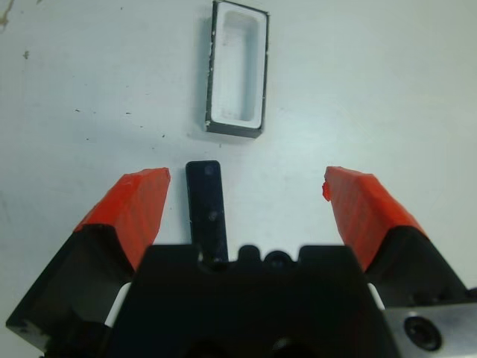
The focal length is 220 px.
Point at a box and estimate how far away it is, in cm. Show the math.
Location: (236, 68)
Edges: (208, 67), (266, 70)
Size in the image = √((266 - 208)² + (70 - 67)²) = 58 px
True size ≈ 4.7 cm
Depth = focal length × true size / size in the image = 220 × 4.7 / 58 = 17.8 cm
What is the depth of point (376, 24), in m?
0.24
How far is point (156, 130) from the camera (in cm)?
18.5
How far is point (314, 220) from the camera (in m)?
0.22
